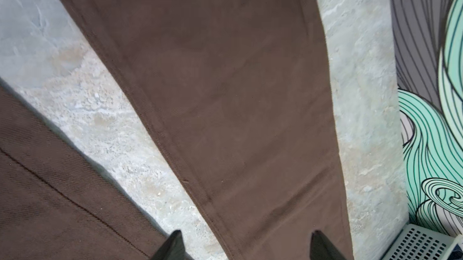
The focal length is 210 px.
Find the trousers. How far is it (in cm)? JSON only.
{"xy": [211, 73], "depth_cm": 20.0}
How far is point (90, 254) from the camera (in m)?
0.19
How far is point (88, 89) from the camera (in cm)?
15.6
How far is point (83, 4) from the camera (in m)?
0.14
